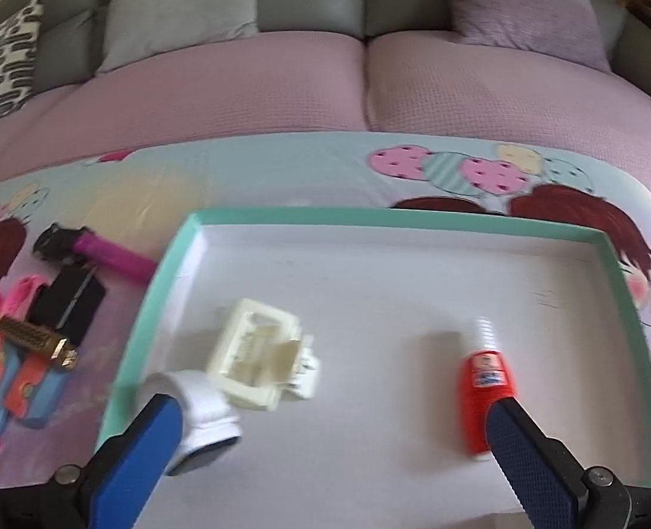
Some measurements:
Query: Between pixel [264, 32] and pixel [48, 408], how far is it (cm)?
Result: The 3D distance between pixel [48, 408] and pixel [264, 32] comes to 82.5 cm.
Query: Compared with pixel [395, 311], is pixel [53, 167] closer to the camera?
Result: No
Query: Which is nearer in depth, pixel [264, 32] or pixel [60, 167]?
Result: Comparing pixel [264, 32] with pixel [60, 167], the nearer to the camera is pixel [60, 167].
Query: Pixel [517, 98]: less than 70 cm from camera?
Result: Yes
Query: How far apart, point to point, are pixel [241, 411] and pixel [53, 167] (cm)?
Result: The straight-line distance between pixel [241, 411] and pixel [53, 167] is 50.0 cm.
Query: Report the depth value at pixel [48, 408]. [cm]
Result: As far as I can tell, pixel [48, 408] is 17.5 cm from the camera.
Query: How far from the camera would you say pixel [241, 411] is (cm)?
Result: The distance between the camera and pixel [241, 411] comes out to 17.7 cm.
